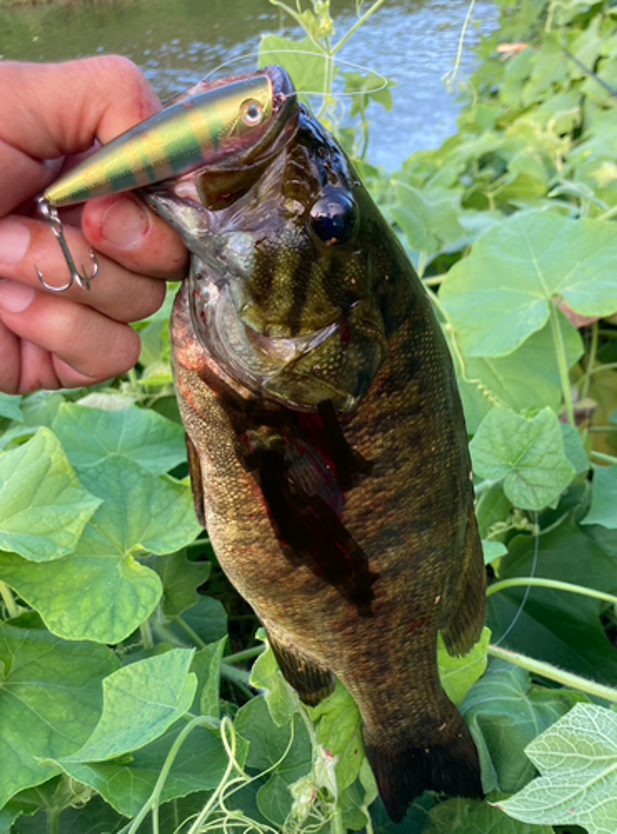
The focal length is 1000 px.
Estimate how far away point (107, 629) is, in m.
0.407
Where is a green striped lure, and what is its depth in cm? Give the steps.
Position in the image: (174, 147)
Edge pixels: (37, 267), (284, 77)
Size in pixels = sqrt((284 - 37)^2 + (267 - 77)^2) = 312 px
Physical size ≈ 9.4 cm
Distance from the camera = focal length * physical size / size in pixels = 1000 * 9.4 / 312 = 30.1 cm
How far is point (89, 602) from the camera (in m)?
0.413
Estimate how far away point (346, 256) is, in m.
0.326
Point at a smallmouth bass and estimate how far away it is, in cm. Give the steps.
Position in the image: (329, 441)
Edge pixels: (269, 67), (416, 794)
Size in pixels = sqrt((416 - 269)^2 + (794 - 67)^2) = 742 px
Physical size ≈ 26.7 cm
Distance from the camera = focal length * physical size / size in pixels = 1000 * 26.7 / 742 = 36.0 cm
